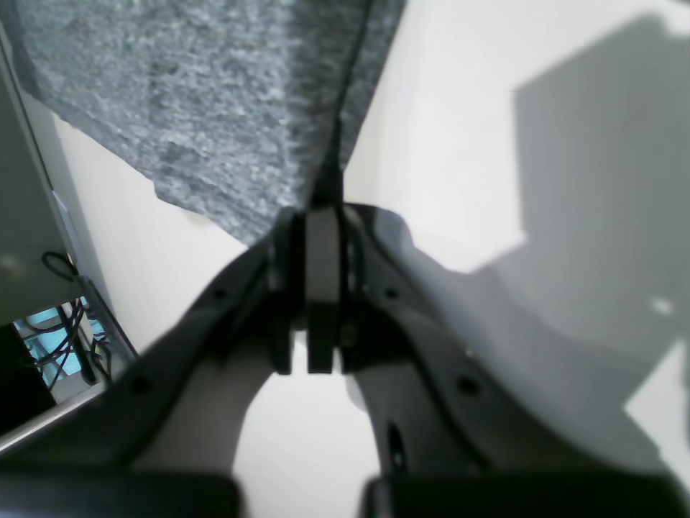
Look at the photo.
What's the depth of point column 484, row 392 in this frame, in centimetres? 6.4 cm
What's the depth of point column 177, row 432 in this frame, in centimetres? 6.0 cm
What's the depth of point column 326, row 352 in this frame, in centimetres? 9.7 cm
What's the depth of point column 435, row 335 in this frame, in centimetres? 7.5 cm
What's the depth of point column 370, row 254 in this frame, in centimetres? 9.7 cm
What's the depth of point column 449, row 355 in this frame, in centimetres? 7.1 cm
